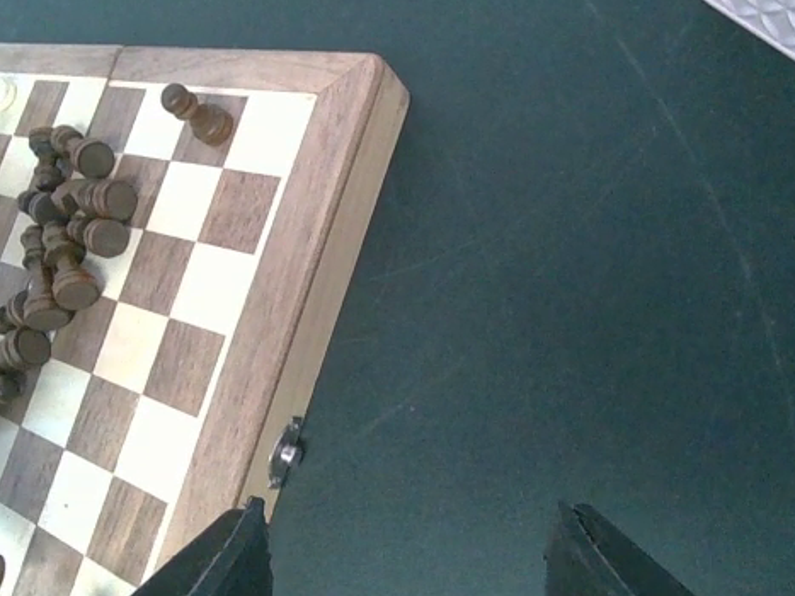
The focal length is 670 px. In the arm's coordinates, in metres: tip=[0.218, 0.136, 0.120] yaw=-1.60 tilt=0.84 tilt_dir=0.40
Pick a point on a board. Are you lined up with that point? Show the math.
Board: pixel (143, 433)
Going straight down, the gripper lands at: (570, 529)
Gap right in the picture ≈ -0.146 m
Gap up in the picture ≈ 0.032 m
Picture right, in the arm's axes = (cos(yaw), sin(yaw)) = (cos(-1.60), sin(-1.60)) = (-0.029, -1.000)
Picture up, in the arm's axes = (-sin(yaw), cos(yaw)) = (1.000, -0.029)
Move = gap right × picture right + gap up × picture up = -0.146 × (-0.029, -1.000) + 0.032 × (1.000, -0.029) = (0.036, 0.145) m
Goal = tip + move = (0.218, 0.136) + (0.036, 0.145) = (0.254, 0.281) m
Distance to move = √(0.036² + 0.145²) = 0.149 m
Lined up (within 0.02 m)? 0.149 ≥ 0.02, so no
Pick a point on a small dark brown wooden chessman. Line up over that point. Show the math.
Small dark brown wooden chessman: pixel (211, 123)
Going straight down, the gripper lands at: (570, 529)
Gap right in the picture ≈ -0.117 m
Gap up in the picture ≈ 0.148 m
Picture right, in the arm's axes = (cos(yaw), sin(yaw)) = (cos(-1.60), sin(-1.60)) = (-0.029, -1.000)
Picture up, in the arm's axes = (-sin(yaw), cos(yaw)) = (1.000, -0.029)
Move = gap right × picture right + gap up × picture up = -0.117 × (-0.029, -1.000) + 0.148 × (1.000, -0.029) = (0.151, 0.113) m
Goal = tip + move = (0.218, 0.136) + (0.151, 0.113) = (0.369, 0.249) m
Distance to move = √(0.151² + 0.113²) = 0.189 m
Lined up to begin with (within 0.02 m)? 0.189 ≥ 0.02, so no
